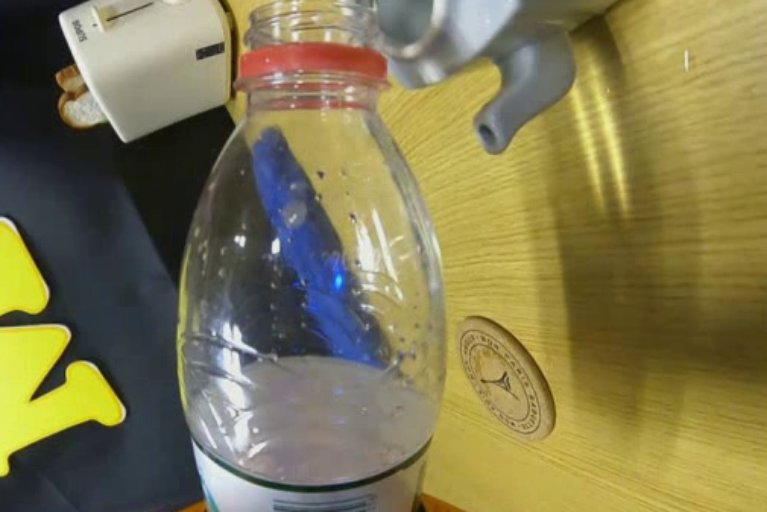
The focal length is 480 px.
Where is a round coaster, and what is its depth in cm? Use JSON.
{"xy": [505, 376], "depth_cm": 32.7}
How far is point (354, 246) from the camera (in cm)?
9.0
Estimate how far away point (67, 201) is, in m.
0.575
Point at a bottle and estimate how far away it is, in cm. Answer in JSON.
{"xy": [309, 289], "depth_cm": 8.9}
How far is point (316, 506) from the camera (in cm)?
9.6
